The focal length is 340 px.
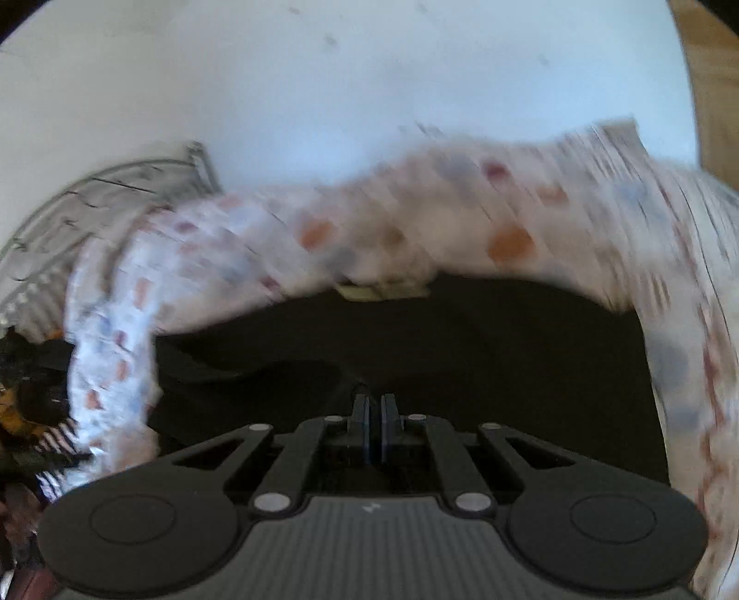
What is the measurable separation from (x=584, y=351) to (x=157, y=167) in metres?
1.84

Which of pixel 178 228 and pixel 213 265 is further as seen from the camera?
pixel 178 228

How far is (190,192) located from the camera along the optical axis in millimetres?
1534

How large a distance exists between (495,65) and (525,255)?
1029mm

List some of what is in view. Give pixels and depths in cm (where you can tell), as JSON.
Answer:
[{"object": "blurred dotted cloth", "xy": [416, 222], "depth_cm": 49.3}, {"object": "wire basket", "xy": [93, 208]}, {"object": "white table", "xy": [370, 69], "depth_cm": 107.9}, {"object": "black garment", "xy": [439, 342], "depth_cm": 33.3}]

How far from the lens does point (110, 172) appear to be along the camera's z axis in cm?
111.0

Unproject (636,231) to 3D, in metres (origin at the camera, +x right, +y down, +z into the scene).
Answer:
(0.348, -0.118, 0.338)

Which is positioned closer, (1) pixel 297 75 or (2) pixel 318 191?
(2) pixel 318 191

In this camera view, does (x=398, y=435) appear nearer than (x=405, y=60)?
Yes

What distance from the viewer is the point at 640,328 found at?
248mm

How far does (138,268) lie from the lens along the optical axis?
0.63 meters

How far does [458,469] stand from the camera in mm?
67

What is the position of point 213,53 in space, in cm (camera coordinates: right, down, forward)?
(-78.4, -132.8, 116.7)

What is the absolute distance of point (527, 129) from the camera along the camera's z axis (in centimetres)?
101.9

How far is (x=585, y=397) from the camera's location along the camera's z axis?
0.727 ft

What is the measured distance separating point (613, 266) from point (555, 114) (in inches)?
39.34

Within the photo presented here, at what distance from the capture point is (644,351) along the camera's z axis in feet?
0.75

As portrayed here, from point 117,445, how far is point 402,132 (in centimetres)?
134.7
